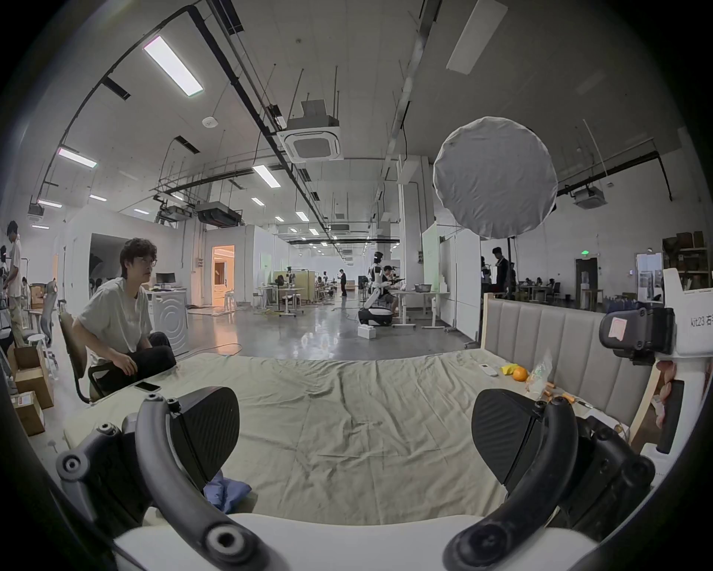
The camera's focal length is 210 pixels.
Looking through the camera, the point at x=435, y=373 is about 1.00 m away.
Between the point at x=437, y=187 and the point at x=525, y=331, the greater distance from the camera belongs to the point at x=437, y=187.
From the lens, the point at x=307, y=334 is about 3.84 m away.
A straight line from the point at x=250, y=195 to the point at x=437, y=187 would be 7.94 m long.
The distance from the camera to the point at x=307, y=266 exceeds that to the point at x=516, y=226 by 6.67 m.
